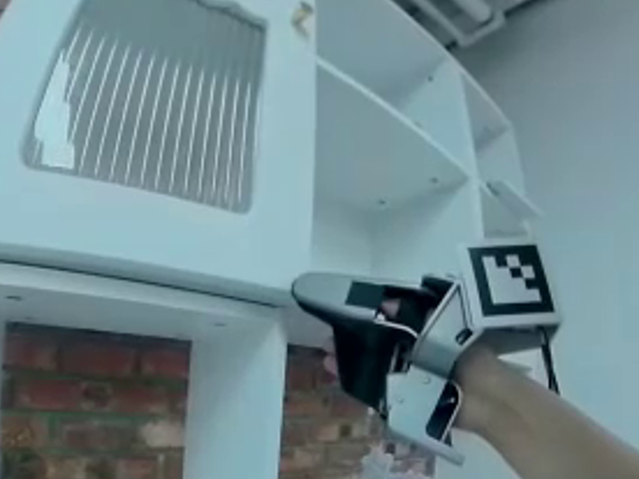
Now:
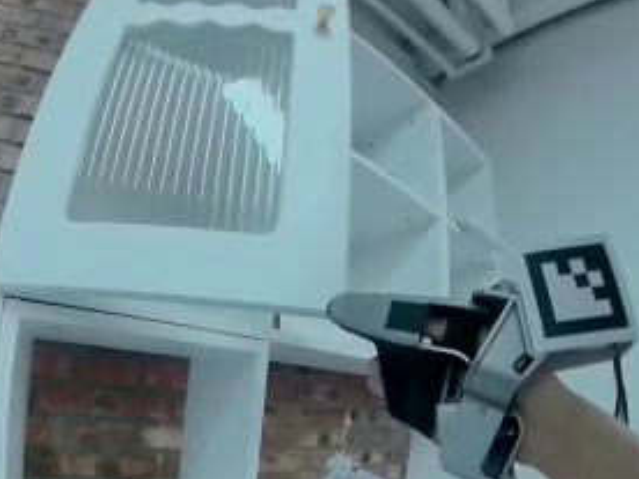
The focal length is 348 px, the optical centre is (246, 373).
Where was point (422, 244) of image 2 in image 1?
[451, 205]
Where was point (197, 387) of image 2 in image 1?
[200, 375]
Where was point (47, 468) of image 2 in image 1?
[31, 474]
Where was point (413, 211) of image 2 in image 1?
[441, 171]
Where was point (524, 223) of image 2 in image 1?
[550, 188]
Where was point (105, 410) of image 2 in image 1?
[96, 404]
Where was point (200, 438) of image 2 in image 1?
[205, 434]
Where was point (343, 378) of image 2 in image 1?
hidden
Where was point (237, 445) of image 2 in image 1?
[250, 442]
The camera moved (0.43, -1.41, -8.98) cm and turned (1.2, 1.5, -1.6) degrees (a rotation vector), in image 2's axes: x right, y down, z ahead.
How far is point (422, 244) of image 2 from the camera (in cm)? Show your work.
Same point in image 1: (451, 205)
Lens distortion: too large to triangulate
Depth by eye ≈ 65.2 cm
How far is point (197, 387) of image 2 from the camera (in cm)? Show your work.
Same point in image 1: (200, 375)
Lens distortion: small
With the camera's turn undone = (200, 375) rotated by (-1.2, -1.5, 1.6) degrees = (191, 381)
Disparity in x = 191 - 197 = -6 px, too small to triangulate
Depth by eye ≈ 55.2 cm
